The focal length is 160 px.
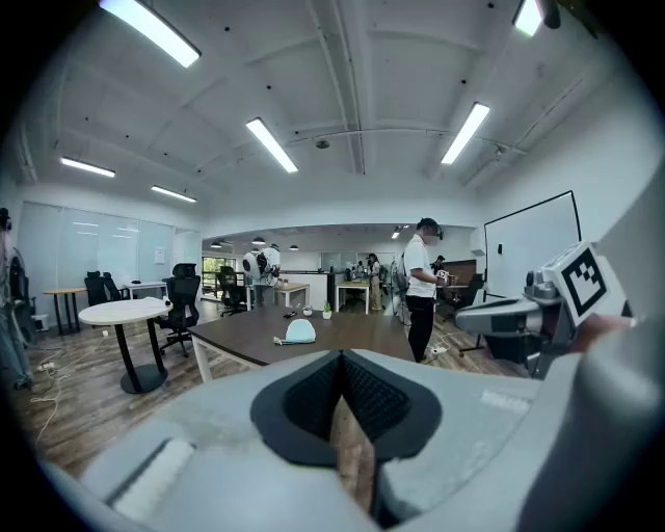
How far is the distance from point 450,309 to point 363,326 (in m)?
3.81

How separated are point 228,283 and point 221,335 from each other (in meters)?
2.66

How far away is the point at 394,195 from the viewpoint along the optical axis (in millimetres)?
3005

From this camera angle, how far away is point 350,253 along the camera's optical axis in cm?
494.2

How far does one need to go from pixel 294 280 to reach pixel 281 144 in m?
2.60

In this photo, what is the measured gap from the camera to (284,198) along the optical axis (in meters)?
3.52

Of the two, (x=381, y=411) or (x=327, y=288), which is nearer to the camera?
(x=381, y=411)

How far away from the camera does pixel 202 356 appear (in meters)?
0.68

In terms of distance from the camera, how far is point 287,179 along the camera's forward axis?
3.46m

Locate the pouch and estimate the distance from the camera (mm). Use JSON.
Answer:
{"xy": [300, 331], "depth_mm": 767}

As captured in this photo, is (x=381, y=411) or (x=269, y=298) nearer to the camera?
(x=381, y=411)

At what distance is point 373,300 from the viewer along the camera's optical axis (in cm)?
385.4

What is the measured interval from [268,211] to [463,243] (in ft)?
16.10

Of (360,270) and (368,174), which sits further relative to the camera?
(360,270)

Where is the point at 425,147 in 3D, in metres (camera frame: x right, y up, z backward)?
(1.576, 2.231, -2.152)

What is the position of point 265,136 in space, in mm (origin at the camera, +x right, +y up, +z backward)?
(-886, 1666, -1482)

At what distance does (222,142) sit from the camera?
7.167 feet

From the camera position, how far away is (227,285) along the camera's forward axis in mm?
2796
